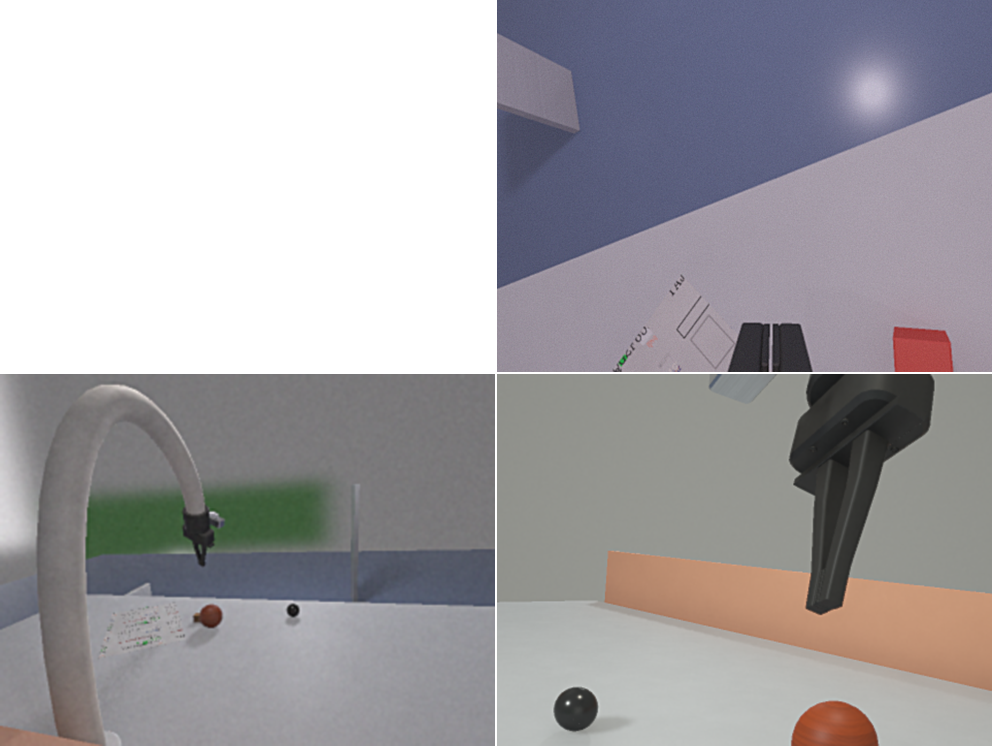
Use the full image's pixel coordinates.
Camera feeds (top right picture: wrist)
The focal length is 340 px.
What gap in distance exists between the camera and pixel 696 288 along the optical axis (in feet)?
1.02

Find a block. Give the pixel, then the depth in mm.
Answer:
[921, 350], 199 mm

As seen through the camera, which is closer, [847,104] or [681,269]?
[681,269]

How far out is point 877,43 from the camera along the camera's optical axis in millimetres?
1009

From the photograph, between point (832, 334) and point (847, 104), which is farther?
point (847, 104)

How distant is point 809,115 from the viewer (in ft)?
3.52

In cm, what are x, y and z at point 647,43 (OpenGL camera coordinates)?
(-38.8, 57.9, -142.8)

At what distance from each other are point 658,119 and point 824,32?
2.253ft

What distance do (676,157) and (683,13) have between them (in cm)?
58.7

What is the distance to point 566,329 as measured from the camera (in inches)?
14.67

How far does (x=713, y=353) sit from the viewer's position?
29.5 centimetres

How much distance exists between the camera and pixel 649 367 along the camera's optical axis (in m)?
0.32

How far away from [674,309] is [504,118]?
1863 mm

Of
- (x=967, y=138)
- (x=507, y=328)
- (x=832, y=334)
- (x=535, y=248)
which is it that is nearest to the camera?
(x=967, y=138)

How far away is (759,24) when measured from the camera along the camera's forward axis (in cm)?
120.7

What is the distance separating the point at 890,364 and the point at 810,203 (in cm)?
13.2

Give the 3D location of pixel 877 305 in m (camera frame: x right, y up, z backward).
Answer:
(0.099, -0.088, -0.243)

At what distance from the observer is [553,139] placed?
158.6 cm
